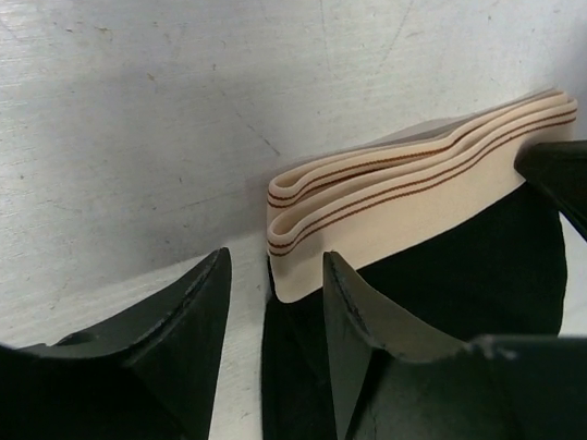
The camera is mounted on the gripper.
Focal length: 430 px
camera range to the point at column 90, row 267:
14.2 centimetres
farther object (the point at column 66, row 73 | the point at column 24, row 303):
the point at column 24, row 303
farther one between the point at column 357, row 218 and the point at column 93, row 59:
the point at column 357, row 218
